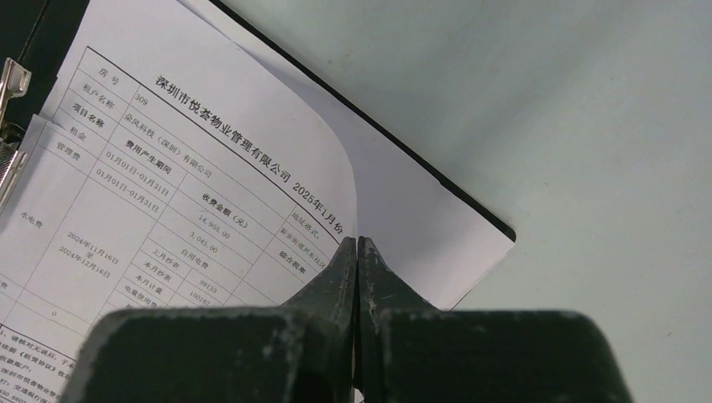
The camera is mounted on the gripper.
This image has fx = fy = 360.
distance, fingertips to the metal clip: 6.7 inches
